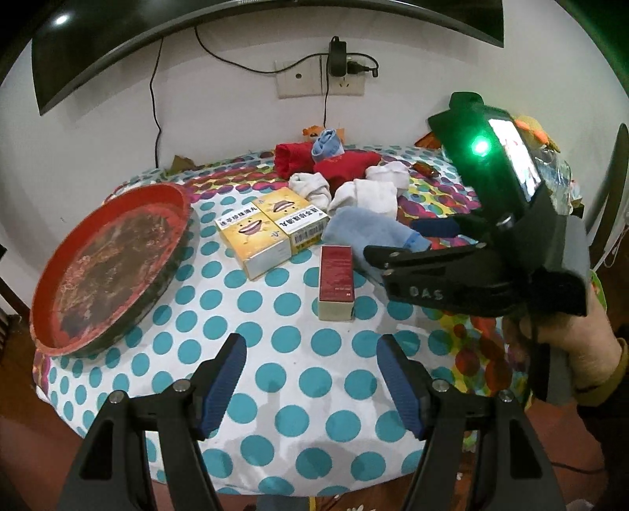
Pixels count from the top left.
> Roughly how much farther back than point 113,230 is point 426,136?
12.2 cm.
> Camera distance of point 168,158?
42.4 cm from the camera.
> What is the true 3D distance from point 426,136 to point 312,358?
About 53.1 cm, straight-line.
